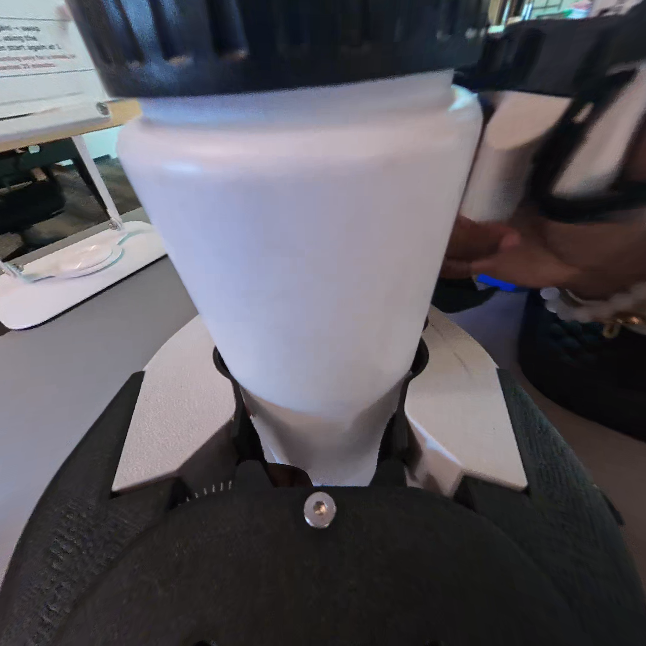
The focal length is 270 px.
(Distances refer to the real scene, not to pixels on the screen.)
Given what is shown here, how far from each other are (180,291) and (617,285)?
384mm

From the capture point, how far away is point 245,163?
38 millimetres

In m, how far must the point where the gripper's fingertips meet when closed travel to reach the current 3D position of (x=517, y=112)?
0.102

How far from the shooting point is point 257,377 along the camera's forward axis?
0.074 meters

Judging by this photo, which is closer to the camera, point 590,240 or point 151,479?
point 151,479

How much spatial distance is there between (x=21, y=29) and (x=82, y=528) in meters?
0.453

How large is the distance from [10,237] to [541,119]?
315.8cm

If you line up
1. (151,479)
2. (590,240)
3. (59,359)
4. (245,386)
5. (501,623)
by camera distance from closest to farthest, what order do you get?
(501,623), (151,479), (245,386), (590,240), (59,359)

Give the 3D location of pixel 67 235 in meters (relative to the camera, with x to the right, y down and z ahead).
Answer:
(-1.994, -0.687, 2.115)

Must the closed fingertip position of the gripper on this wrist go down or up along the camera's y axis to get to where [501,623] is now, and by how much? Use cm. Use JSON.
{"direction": "down", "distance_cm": 5.1}

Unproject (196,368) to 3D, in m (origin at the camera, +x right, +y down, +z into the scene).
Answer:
(-0.040, 0.014, 0.086)

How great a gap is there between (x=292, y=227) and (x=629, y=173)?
0.280ft

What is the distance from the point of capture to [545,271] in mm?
156

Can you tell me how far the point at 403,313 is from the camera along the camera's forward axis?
0.203 feet

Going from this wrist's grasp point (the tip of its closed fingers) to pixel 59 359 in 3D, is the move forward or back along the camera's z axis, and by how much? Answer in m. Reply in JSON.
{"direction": "forward", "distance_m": 0.117}

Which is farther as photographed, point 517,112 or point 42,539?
point 517,112

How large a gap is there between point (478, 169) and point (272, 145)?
0.082 meters

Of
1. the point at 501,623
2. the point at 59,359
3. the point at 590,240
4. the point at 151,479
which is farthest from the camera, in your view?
the point at 59,359

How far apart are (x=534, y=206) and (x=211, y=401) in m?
0.146

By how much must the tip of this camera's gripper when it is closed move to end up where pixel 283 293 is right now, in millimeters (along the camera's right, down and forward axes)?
(-7, 4, -92)

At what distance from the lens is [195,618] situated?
0.038 metres

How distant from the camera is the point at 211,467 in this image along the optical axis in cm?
6.5

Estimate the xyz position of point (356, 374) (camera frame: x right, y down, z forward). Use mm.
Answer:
(9, 13, 69)

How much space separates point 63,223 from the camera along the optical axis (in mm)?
2282

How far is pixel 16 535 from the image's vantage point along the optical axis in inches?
6.38

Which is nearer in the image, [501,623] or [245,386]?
[501,623]

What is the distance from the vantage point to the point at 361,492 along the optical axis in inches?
2.04
